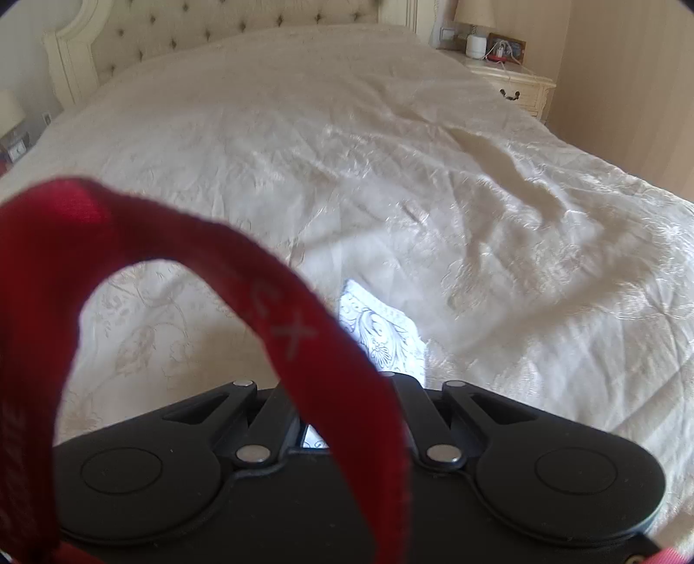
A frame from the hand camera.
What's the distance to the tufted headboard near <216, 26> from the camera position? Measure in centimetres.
95.3 centimetres.
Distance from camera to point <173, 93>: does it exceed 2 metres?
No.
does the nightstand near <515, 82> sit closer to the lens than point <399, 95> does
No.
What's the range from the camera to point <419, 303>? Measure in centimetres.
29.3 centimetres.
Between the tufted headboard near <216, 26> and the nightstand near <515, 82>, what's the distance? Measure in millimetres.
1339 millimetres.
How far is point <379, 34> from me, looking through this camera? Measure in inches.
36.3 inches.
